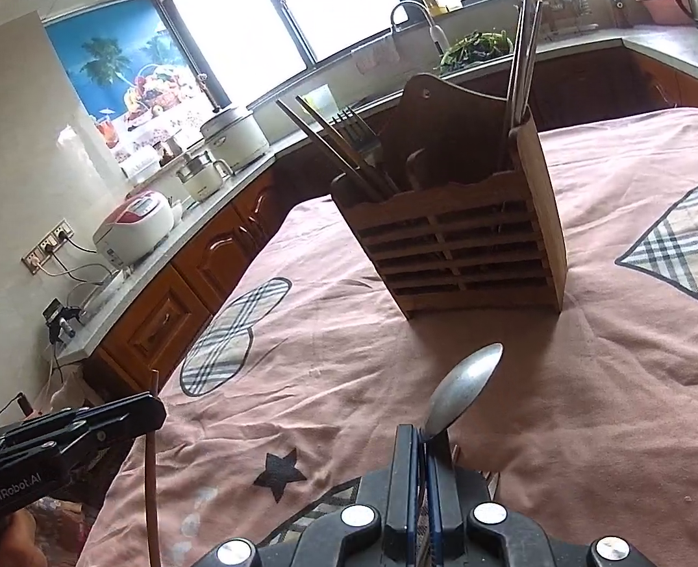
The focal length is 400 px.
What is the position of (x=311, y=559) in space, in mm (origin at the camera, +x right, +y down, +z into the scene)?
(-9, 51, 62)

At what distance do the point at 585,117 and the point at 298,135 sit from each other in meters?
1.26

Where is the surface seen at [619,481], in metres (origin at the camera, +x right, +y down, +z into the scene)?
(0.132, 0.096, 0.146)

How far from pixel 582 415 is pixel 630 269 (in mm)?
139

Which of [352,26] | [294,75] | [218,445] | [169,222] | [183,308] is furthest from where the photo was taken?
[294,75]

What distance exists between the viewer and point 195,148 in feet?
6.08

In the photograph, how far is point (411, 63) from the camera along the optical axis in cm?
169.1

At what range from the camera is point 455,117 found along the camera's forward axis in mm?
273

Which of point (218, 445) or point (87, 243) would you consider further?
point (87, 243)

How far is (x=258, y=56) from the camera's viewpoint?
7.044ft

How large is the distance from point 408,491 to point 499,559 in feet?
0.09

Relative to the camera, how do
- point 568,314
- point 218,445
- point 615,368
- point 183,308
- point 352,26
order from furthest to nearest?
point 352,26 > point 183,308 > point 218,445 > point 568,314 > point 615,368

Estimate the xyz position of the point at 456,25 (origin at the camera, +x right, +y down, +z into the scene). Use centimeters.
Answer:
(42.3, -119.6, 150.3)

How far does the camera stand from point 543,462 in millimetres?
182

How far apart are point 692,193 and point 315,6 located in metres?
2.23

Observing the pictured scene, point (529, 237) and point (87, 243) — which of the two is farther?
point (87, 243)

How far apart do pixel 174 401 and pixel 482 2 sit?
1.87m

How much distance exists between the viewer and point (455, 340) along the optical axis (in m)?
0.30

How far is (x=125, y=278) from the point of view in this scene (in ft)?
4.09

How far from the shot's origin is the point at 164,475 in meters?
0.36

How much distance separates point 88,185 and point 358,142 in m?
1.67

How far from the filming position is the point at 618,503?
5.45 inches

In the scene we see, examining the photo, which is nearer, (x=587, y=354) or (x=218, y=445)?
(x=587, y=354)
